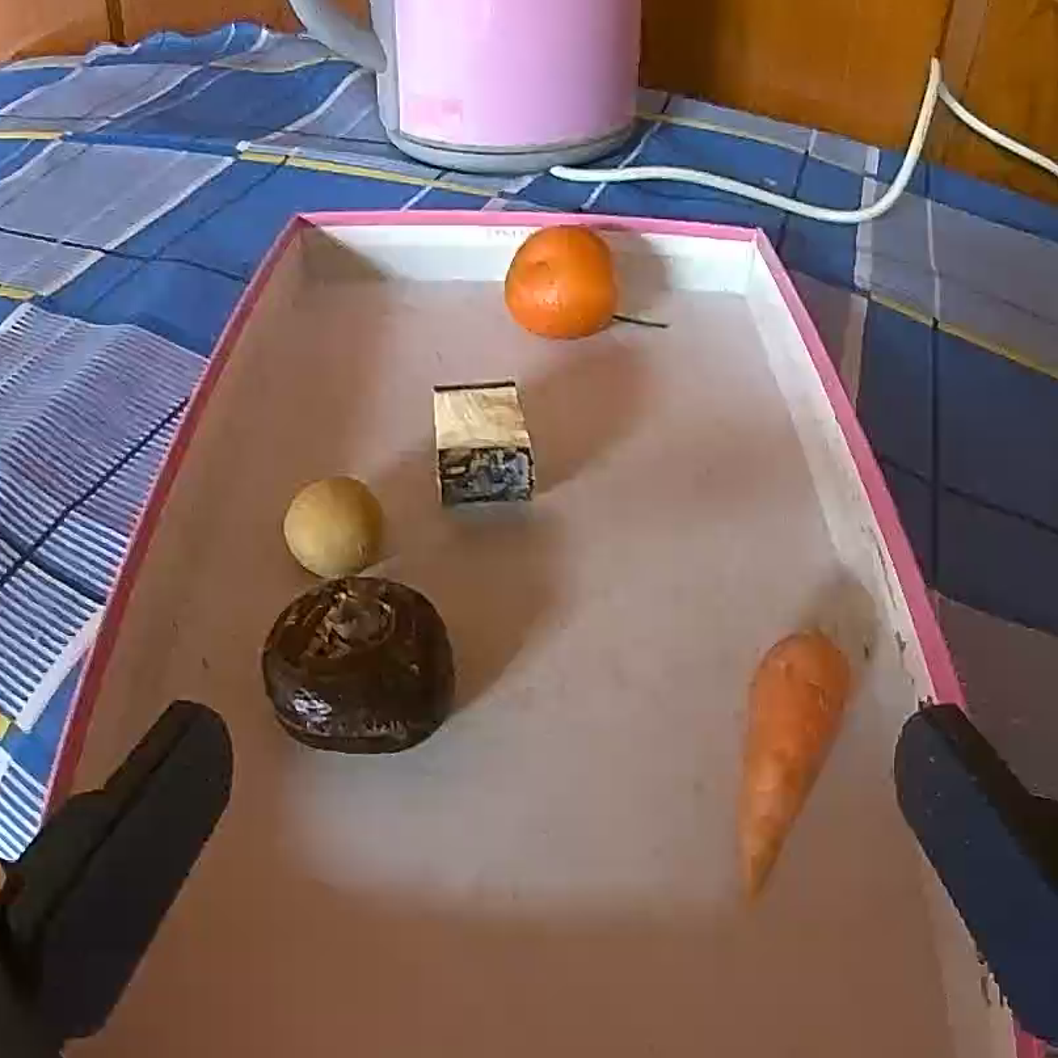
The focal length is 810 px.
### Does the cube at pixel <483, 441> have a width above 4.9 cm?
a: No
b: Yes
a

### camera-relative depth of the mandarin at pixel <557, 282> versus the carrot at pixel <788, 742>: closer or farther?
a: farther
b: closer
a

### Someone wants to drag the carrot at pixel <788, 742> to the dark brown round fruit at pixel <358, 666>. Do they drag it right or left in the picture?
a: left
b: right
a

### From the viewpoint of the camera, is the dark brown round fruit at pixel <358, 666> to the right or left of the mandarin at pixel <557, 282>?
a: right
b: left
b

### I need the mandarin at pixel <557, 282> at the yellowish ball at pixel <332, 523>. Do I move it left or right in the picture?
a: right
b: left
b

### i want the cube at pixel <483, 441> where the carrot at pixel <788, 742> is. how far left/right, up/down and forward/back in camera terms?
a: 6.8 cm left, then 6.5 cm up, then 4.4 cm back
b: 6.8 cm right, then 6.5 cm up, then 4.4 cm back
c: 6.8 cm left, then 6.5 cm down, then 4.4 cm back
d: 6.8 cm right, then 6.5 cm down, then 4.4 cm back
d

### Which side is the cube at pixel <483, 441> on compared to the pink-rimmed tray at pixel <844, 447> in the image, right or left?
a: left
b: right
a

### Vertical direction only, in the image: which way is the mandarin at pixel <557, 282> from the carrot at pixel <788, 742>, up or down?
a: down
b: up
b

